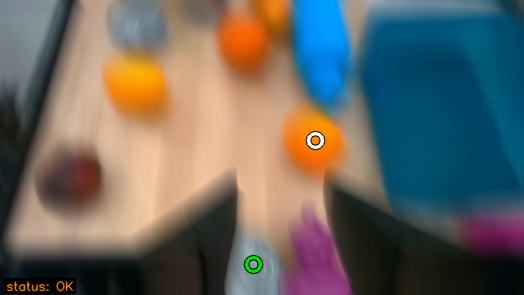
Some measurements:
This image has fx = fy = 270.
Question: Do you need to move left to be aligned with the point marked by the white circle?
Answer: nope

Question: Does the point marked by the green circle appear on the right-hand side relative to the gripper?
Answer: nope

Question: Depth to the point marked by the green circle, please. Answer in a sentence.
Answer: The z-distance from the camera to the point marked by the green circle is 28.7 cm.

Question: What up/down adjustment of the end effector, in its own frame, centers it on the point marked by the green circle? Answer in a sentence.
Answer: The vertical component of the point marked by the green circle's offset from the gripper axis, in the wrist image, is 16.5 cm down.

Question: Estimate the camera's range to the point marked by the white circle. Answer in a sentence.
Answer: The point marked by the white circle is at a depth of 28.8 cm.

